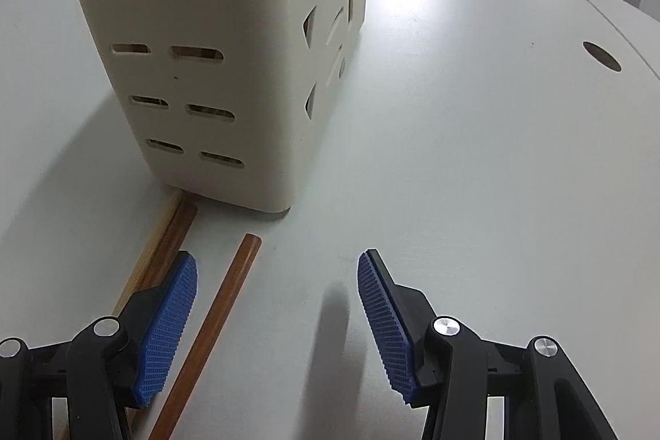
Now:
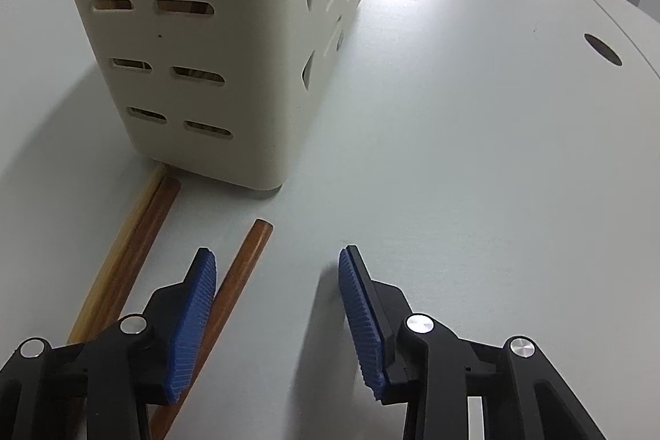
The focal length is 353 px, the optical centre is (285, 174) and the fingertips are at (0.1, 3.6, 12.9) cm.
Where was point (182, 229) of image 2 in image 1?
[199, 250]
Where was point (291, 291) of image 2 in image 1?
[301, 302]
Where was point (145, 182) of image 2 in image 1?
[164, 207]
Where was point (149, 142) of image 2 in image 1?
[167, 169]
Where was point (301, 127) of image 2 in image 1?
[308, 153]
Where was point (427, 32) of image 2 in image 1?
[429, 52]
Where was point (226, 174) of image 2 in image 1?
[238, 199]
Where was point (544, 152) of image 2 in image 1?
[541, 165]
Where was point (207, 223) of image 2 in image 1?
[222, 243]
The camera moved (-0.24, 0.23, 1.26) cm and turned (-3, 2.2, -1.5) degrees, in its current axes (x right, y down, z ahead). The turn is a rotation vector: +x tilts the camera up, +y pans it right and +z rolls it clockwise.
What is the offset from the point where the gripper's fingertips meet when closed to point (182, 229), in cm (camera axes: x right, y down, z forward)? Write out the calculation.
In image 1: (199, 250)
Lens distortion: small
Corrected for the turn = (199, 250) rotated by (3, -2.2, 1.5) degrees = (184, 229)
Parallax in x = 184 - 182 = 2 px, too small to triangulate
Depth ≈ 13.7 cm
Right of the camera ≈ -4.2 cm
Down from the camera ≈ 2.2 cm
Offset = (right, down, depth) - fingertips = (-4.2, 2.2, 13.7) - (0.1, 3.6, 12.9) = (-4.3, -1.4, 0.8) cm
Between the fingers? maybe
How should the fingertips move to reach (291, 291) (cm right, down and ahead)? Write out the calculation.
In image 1: (301, 302)
Lens distortion: small
Corrected for the turn = (301, 302) rotated by (3, -2.2, 1.5) degrees = (284, 282)
Parallax in y = 282 - 291 = -9 px, too small to triangulate
Depth ≈ 12.3 cm
Right of the camera = (x - centre x) * depth / focal length = (291 - 285) * 12.3 / 353 = 0.2 cm
Down from the camera = (y - centre y) * depth / focal length = (291 - 174) * 12.3 / 353 = 4.1 cm
Offset = (right, down, depth) - fingertips = (0.2, 4.1, 12.3) - (0.1, 3.6, 12.9) = (0.1, 0.5, -0.6) cm
Between the fingers? yes
